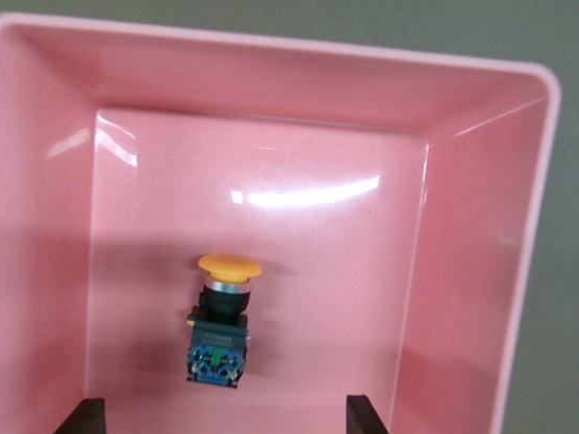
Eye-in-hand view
Distance and direction, both horizontal and vertical, from the gripper's aim to the pink bin @ (375, 173) (millimetres)? A rough figure will do.
92 mm to the right, then 100 mm up.
Approach-axis distance from fingertips to the pink bin @ (375, 173), please. In millimetres, please. A rough figure will do.
115 mm.
